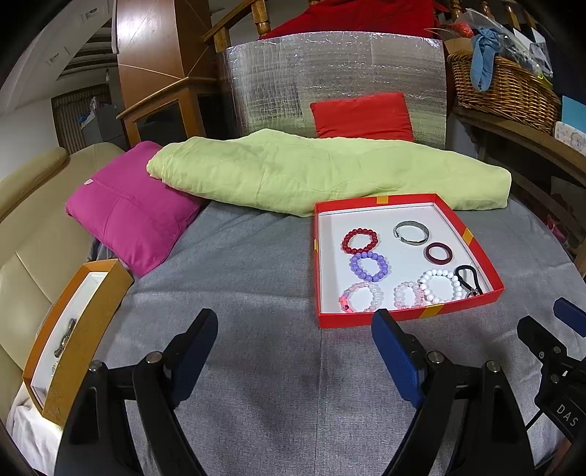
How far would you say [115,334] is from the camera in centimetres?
28.0

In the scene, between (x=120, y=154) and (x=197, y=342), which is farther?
(x=120, y=154)

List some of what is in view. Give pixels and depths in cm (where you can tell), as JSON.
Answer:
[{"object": "dark red ring", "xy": [437, 252]}, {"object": "green folded blanket", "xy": [311, 172], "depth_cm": 44.1}, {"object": "black hair tie", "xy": [467, 279]}, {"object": "pink cushion", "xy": [128, 212], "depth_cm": 40.0}, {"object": "red cushion", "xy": [362, 115], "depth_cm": 75.7}, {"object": "orange box", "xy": [78, 329]}]

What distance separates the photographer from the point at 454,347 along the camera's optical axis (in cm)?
19.2

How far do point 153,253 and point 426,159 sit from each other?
65.4 cm

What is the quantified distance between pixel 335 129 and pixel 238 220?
623 millimetres

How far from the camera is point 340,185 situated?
0.429m

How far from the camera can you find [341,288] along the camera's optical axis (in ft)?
0.970

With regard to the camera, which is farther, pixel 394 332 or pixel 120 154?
pixel 120 154

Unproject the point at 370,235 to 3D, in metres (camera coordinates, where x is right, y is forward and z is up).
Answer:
(0.133, 0.370, 0.028)

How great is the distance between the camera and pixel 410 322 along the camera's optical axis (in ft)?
0.773

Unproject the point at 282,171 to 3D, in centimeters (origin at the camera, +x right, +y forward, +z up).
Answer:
(-2.0, 44.5, 16.6)

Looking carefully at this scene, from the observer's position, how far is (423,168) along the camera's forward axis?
0.431m

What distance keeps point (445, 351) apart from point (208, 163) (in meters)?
0.518

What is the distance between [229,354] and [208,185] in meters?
0.339

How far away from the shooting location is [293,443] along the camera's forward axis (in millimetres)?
155

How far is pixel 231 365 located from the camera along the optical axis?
229mm

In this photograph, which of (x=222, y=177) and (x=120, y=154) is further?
(x=120, y=154)
